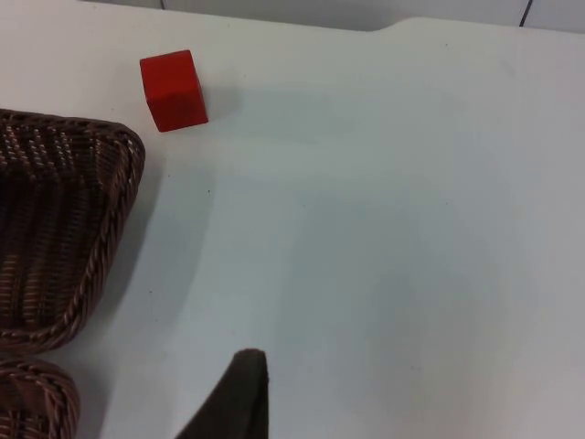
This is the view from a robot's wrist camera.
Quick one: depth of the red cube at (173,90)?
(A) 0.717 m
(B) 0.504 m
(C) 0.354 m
B
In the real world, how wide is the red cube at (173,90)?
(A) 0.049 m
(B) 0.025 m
A
